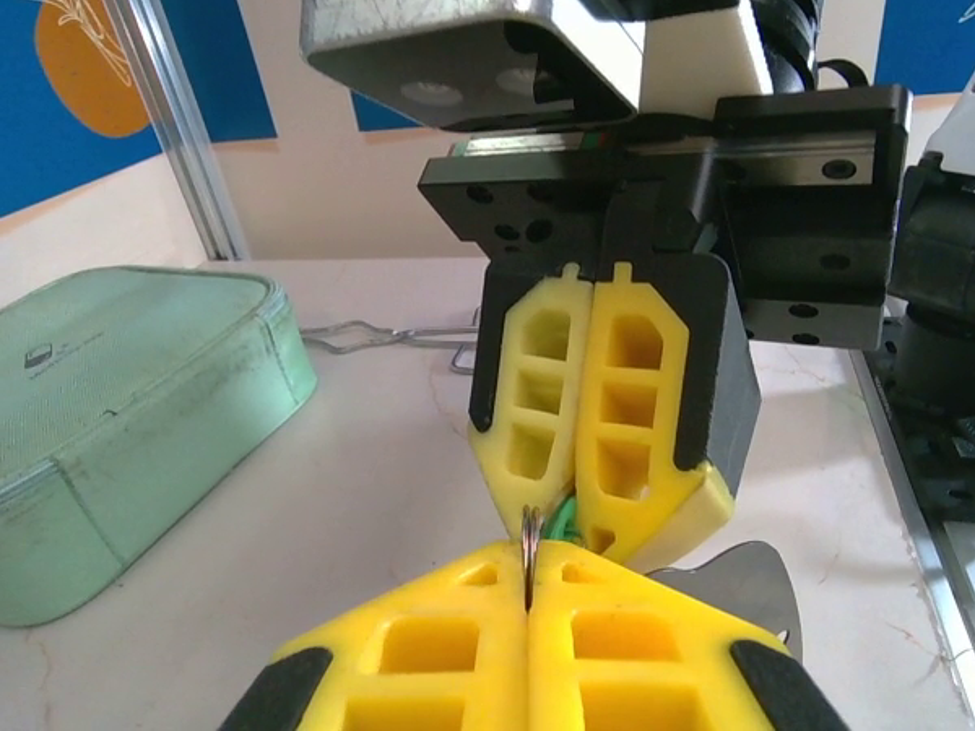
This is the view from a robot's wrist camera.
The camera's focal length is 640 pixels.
- the case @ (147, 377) left-right relation to gripper: left
- approach-axis distance from the fingertips to the case (cm): 26
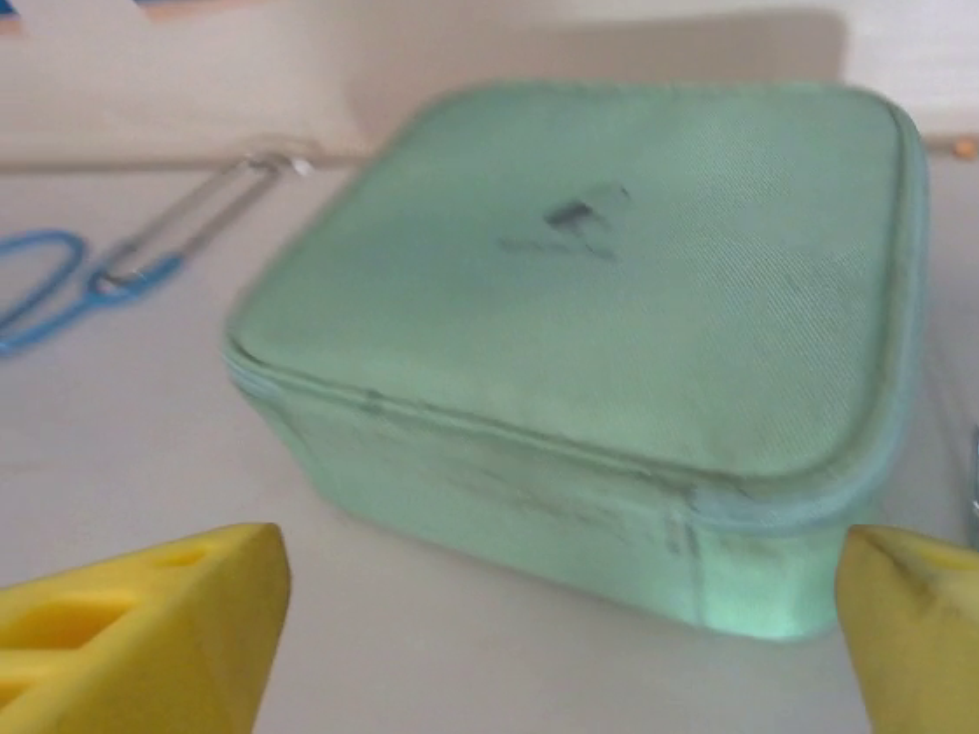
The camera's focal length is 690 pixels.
- approach-axis distance from the fingertips to the case (cm): 13
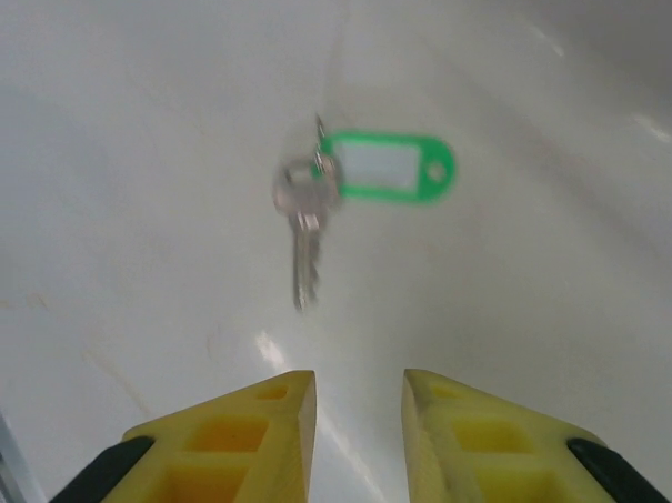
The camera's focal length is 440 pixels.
- approach-axis distance from the fingertips to the green tag (cm): 7
